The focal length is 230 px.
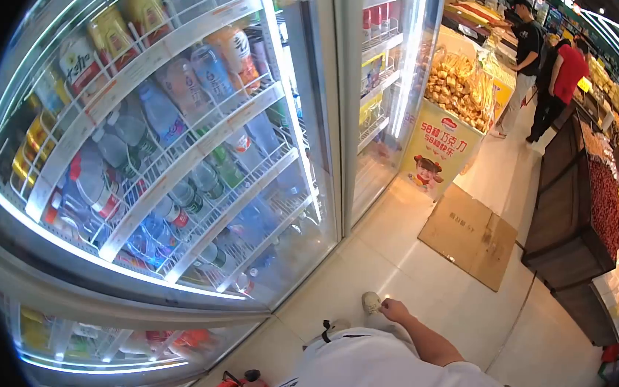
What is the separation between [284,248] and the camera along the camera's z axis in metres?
1.18

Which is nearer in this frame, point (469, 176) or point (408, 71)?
point (408, 71)

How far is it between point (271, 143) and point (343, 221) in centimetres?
59.1

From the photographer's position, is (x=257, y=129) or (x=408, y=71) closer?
(x=257, y=129)

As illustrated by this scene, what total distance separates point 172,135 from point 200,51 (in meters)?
0.20

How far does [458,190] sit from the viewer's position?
1.50m

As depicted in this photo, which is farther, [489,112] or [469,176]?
[469,176]

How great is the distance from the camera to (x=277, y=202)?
43.78 inches

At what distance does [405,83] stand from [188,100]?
1.00 meters

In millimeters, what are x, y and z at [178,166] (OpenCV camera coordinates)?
(-287, -56, 431)

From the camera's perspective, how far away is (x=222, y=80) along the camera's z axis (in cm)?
42.5

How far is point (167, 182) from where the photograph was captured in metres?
0.43

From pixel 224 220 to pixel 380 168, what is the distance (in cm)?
118.9

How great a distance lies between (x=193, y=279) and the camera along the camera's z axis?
89.6 centimetres

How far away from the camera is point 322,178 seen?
792 millimetres

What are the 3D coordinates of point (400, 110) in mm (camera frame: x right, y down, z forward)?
(508, -469, 1133)

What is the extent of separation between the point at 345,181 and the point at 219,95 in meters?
0.52

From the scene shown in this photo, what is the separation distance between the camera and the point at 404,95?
40.64 inches

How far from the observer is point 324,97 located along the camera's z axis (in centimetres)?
43.5

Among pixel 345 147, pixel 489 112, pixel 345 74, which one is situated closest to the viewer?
pixel 345 74

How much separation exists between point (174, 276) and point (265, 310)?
2.337ft

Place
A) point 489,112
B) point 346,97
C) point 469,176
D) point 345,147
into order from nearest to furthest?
point 346,97
point 345,147
point 489,112
point 469,176

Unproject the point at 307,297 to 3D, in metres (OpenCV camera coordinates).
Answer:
(-0.022, 0.735, 1.472)
